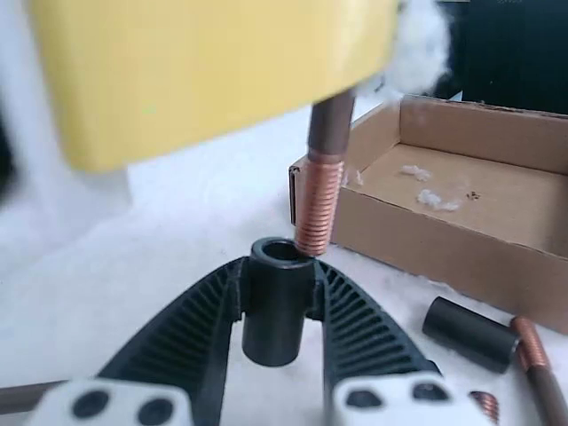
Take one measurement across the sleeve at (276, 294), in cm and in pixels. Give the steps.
True span ≈ 4.3 cm
Edge pixels: (266, 365), (284, 239)
Span in pixels = √((284 - 266)² + (365 - 239)²) = 127 px
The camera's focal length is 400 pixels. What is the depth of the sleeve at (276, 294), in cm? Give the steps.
Depth = focal length · true span / span in pixels = 400 · 4.3 / 127 = 13.5 cm
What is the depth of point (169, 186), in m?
0.315
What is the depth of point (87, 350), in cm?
19.0
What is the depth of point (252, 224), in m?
0.267
